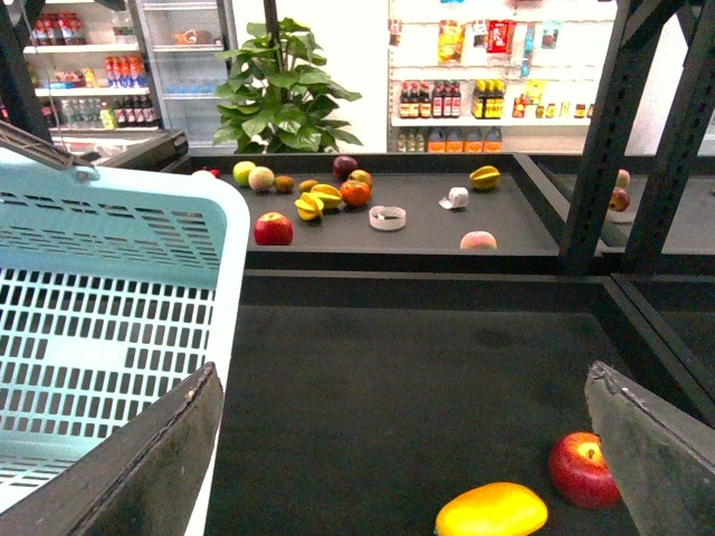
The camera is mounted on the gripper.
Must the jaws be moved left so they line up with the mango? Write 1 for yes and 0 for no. 0
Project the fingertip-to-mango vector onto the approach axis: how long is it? Still 19.7cm.
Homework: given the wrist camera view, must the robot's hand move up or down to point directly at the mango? Nudge it down.
